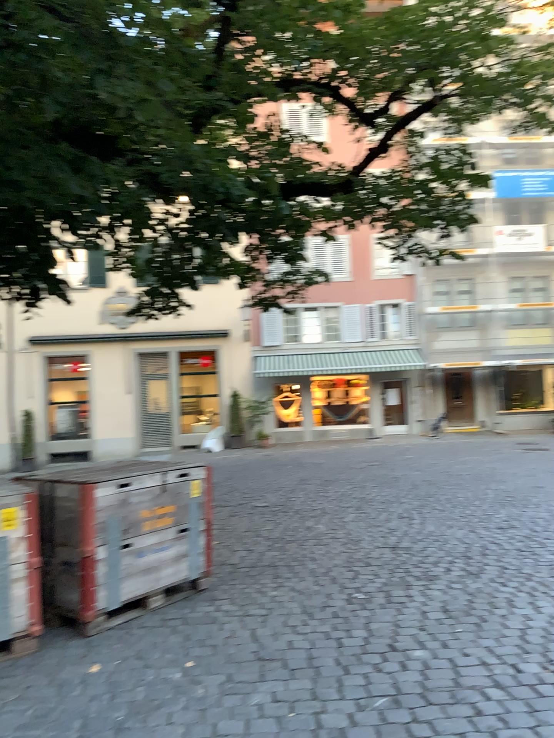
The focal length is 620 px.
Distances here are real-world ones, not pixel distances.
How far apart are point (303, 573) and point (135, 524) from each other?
4.75ft

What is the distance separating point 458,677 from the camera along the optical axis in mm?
3098

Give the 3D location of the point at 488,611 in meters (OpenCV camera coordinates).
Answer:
(1.36, 1.61, 3.96)

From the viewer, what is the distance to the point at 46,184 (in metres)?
4.28

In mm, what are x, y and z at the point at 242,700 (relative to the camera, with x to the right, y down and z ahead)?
(-158, 1611, 2922)

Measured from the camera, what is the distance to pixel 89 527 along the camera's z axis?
12.9ft

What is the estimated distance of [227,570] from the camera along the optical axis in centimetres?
494

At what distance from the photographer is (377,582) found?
15.0ft

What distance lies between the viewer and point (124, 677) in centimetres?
319

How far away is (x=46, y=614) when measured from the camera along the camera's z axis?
403cm

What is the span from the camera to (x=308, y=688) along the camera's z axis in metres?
3.01

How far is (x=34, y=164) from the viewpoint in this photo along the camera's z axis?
4.00 meters

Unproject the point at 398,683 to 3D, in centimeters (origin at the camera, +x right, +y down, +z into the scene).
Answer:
(61, 160, 305)

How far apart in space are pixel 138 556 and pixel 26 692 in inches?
46.8
